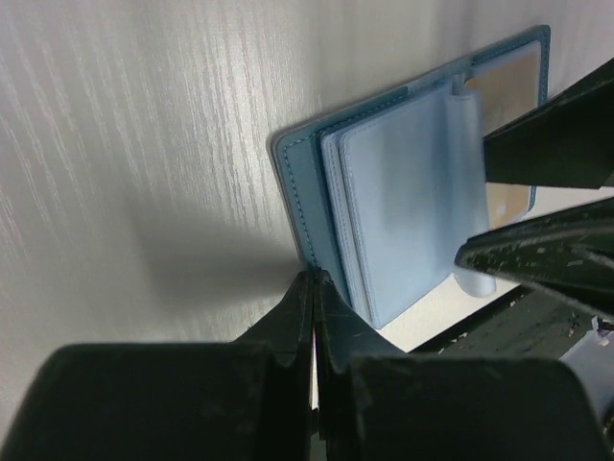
Find the depth of the surface at (485, 233).
12.9 cm
Is the surface at (165, 200) nearer the camera than the surface at (574, 114), or is it the reverse?
The surface at (165, 200)
What's the range from the camera to the surface at (577, 88)?
13.6 cm
Find the distance between the surface at (301, 20) and the camera.
11.3 cm
how far apart the surface at (577, 88) and the surface at (165, 200)
14.9 cm
If I'm looking through this camera, how far away is the surface at (271, 124)?
11.9 cm
Would you say the surface at (370, 95) lies more than 20 cm from where the camera is?
No
